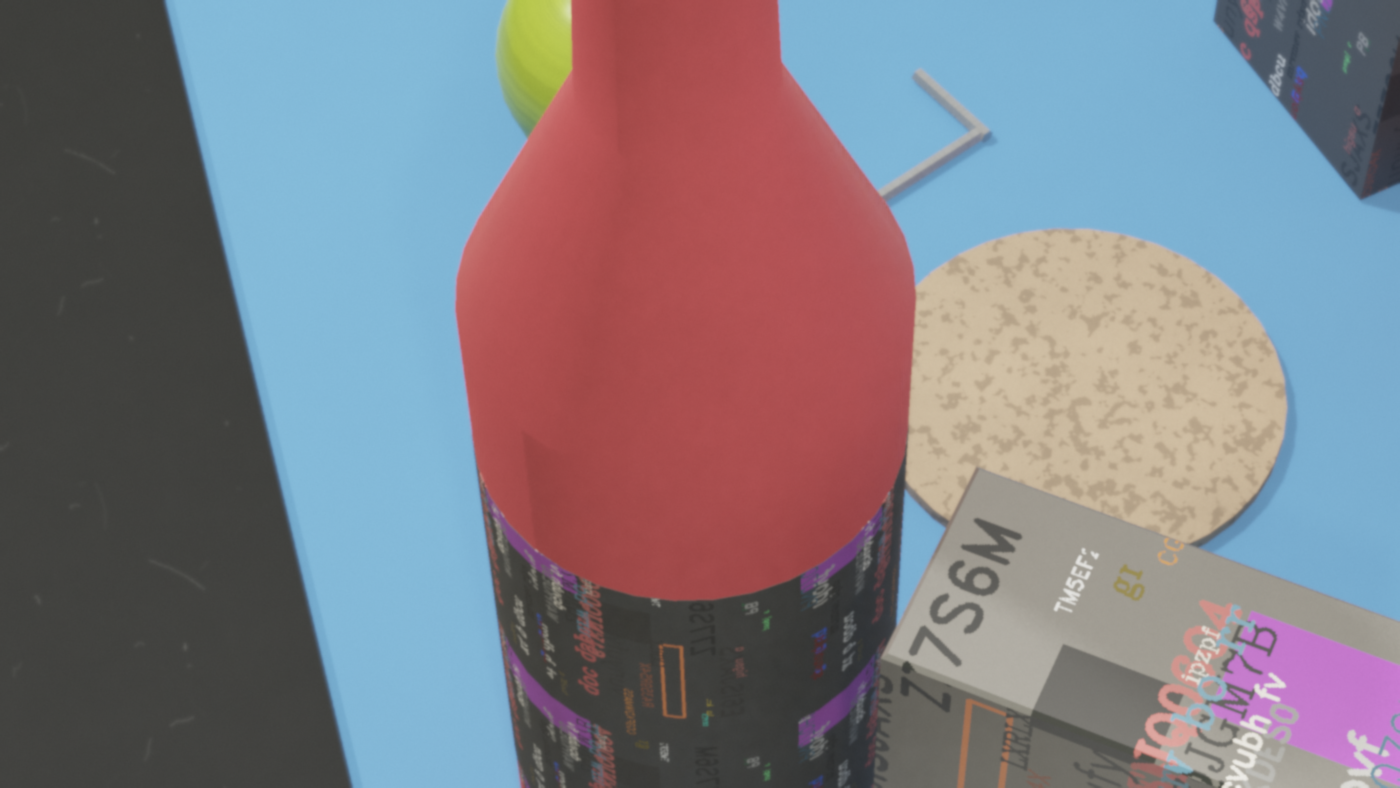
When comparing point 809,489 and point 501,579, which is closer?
point 809,489

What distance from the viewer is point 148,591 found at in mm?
1631

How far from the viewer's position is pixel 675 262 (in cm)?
47.2

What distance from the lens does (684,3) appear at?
0.437m

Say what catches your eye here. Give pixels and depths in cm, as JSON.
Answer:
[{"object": "coaster", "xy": [1093, 382], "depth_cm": 72.5}]

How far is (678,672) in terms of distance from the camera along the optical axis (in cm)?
54.1

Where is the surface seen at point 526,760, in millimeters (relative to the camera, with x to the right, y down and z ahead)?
(-34, 71, 609)

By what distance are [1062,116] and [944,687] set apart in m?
0.328

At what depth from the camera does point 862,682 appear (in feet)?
1.885

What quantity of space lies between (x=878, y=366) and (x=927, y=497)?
211 mm

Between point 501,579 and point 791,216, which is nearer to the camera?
point 791,216

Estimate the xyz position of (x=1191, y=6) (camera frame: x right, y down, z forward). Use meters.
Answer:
(0.125, -0.099, 0.798)

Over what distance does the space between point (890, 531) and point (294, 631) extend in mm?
1101

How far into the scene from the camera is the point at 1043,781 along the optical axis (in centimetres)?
48.3

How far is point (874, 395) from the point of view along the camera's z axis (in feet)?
1.643

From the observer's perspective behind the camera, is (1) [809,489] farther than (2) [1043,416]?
No

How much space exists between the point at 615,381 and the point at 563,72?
0.834 ft

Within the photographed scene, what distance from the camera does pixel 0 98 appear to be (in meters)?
1.830
